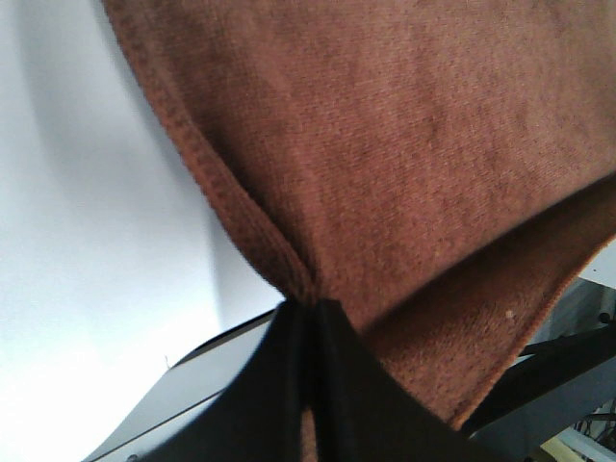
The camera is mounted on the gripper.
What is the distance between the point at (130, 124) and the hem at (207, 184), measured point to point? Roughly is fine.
3 cm
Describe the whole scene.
A reddish-brown cloth fills much of the view, lying over a pale, whitish surface. Dark, blurry shapes show at the bottom, and there is some dark clutter near the right edge.
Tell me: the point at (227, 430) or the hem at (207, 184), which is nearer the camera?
the point at (227, 430)
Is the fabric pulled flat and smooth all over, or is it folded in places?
Folded in places
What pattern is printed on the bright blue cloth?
The cloth is plain reddish-brown, not blue.
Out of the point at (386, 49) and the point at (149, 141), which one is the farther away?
the point at (386, 49)
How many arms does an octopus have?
An octopus has eight arms.
